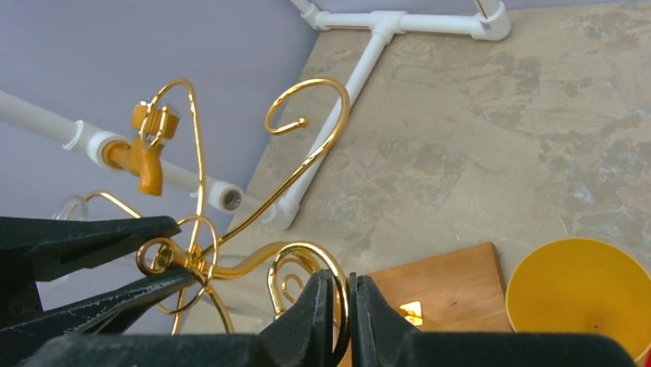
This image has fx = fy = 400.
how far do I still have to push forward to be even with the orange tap 19.4 cm
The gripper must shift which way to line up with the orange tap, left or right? left
